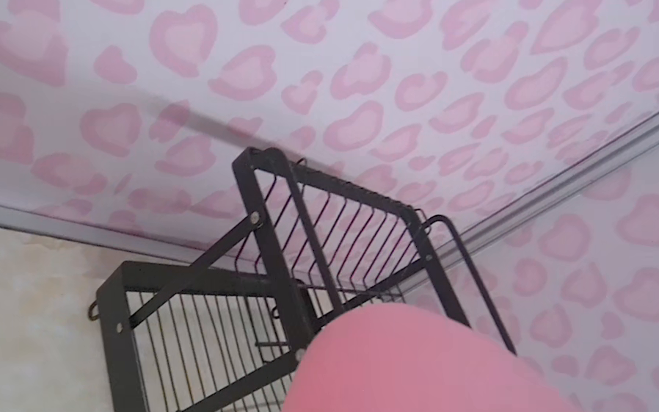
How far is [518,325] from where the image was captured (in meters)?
0.85

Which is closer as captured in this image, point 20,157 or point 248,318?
point 20,157

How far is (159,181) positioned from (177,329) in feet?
0.51

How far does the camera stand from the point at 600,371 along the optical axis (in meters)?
0.77

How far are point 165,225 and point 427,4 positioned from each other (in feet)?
1.19

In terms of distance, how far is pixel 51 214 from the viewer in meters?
0.50

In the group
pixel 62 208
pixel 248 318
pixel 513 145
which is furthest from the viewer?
pixel 513 145

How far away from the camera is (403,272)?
1.839ft

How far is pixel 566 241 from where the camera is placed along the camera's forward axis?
83.6 cm

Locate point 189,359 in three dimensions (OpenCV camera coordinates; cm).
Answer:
(-15.7, 16.1, 51.7)

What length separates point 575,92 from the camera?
0.68 meters

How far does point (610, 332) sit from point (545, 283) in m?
0.11

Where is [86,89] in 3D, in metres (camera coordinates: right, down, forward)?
(-0.212, -0.093, 0.411)

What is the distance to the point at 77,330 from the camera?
0.44 m

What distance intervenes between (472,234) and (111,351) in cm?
65.2

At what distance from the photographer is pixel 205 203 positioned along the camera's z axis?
0.59m

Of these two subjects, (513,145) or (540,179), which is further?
(540,179)

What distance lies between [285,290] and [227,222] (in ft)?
1.11

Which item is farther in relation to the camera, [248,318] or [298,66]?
[248,318]

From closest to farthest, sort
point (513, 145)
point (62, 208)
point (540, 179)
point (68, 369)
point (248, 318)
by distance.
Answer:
point (68, 369)
point (62, 208)
point (248, 318)
point (513, 145)
point (540, 179)

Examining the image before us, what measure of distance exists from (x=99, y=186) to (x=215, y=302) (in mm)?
190

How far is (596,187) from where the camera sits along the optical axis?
0.83 meters

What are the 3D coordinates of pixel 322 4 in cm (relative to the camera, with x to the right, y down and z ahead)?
(-1.0, -15.7, 44.1)
